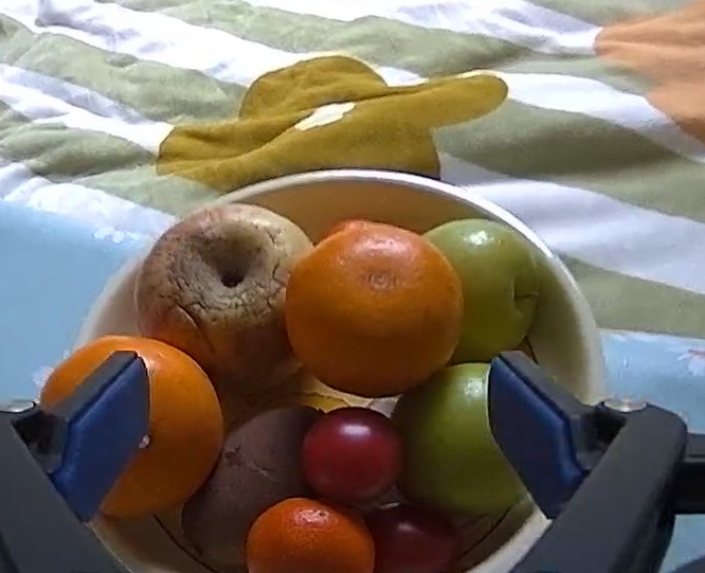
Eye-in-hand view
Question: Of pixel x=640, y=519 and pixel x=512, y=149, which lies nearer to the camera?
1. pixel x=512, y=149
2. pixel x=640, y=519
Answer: 2

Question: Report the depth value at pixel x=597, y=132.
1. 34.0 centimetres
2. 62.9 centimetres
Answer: 2

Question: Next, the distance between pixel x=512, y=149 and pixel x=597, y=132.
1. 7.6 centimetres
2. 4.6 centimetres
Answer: 1

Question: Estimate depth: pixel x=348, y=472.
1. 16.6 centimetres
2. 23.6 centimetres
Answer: 2

